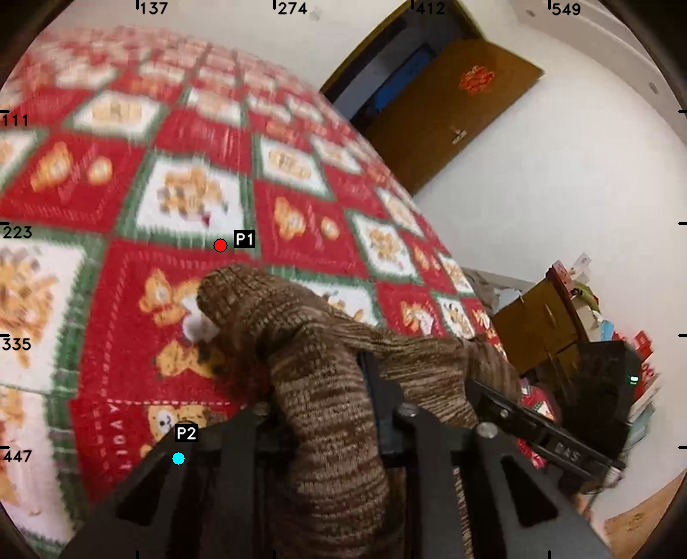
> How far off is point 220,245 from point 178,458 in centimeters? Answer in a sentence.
My estimate is 11.4 cm.
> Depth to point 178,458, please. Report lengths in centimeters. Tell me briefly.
About 5.3 cm from the camera.
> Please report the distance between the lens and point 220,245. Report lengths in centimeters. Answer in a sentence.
Its depth is about 13.8 cm.
